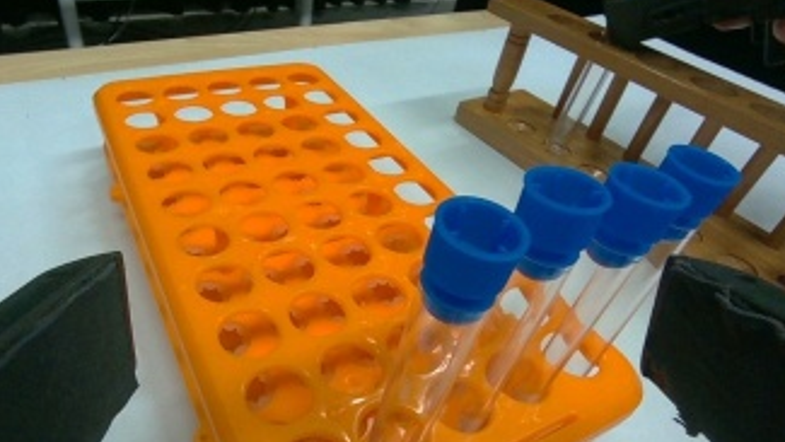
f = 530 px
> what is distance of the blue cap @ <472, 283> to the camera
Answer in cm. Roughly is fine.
approx. 9 cm
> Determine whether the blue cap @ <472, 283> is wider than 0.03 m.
no
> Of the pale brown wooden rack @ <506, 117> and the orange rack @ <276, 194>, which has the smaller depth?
the orange rack
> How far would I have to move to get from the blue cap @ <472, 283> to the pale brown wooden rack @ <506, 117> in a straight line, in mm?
approx. 305 mm
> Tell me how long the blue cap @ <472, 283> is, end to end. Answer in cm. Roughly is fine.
approx. 2 cm
